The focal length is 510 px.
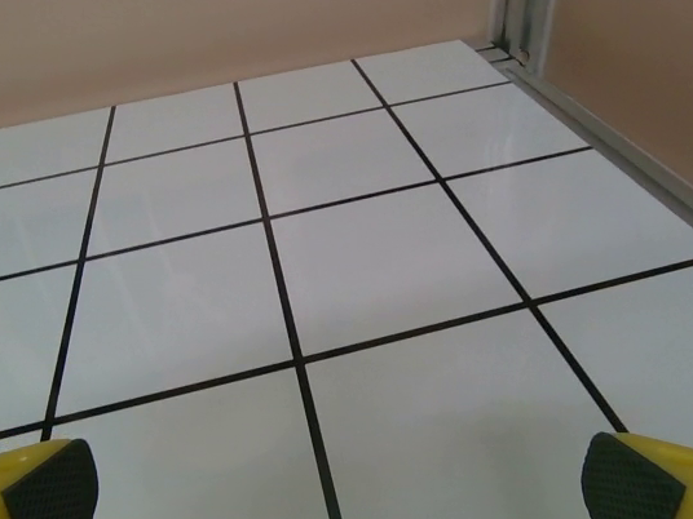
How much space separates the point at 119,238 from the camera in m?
0.277

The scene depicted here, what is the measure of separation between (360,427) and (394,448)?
1.5 cm

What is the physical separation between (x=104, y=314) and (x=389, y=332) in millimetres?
133

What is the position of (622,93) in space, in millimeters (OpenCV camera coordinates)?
(202, -122, 382)

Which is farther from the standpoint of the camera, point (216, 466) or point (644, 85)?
point (644, 85)

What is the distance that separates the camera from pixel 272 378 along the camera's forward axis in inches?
7.87

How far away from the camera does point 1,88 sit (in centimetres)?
41.1

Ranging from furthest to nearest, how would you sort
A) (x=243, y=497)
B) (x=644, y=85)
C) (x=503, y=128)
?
(x=644, y=85) → (x=503, y=128) → (x=243, y=497)

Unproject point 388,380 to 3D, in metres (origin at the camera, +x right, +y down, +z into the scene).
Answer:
(0.016, 0.046, 0.195)

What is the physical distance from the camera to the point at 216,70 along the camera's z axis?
0.444 m

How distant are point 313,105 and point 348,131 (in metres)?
0.051

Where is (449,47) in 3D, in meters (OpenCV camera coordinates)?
(0.086, -0.179, 0.438)

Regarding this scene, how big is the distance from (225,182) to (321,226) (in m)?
0.078

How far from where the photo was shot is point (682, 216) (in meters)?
0.254

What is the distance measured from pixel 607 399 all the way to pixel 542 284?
59mm

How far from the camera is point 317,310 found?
0.226 m

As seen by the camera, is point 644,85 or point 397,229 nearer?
point 397,229

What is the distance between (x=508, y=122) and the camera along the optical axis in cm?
33.7

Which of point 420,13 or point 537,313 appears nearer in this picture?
point 537,313

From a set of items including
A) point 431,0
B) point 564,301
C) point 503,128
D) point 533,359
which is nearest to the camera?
point 533,359

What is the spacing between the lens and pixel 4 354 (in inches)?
8.67

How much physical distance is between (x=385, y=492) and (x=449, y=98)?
0.935ft

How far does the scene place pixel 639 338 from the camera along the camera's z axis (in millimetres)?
201
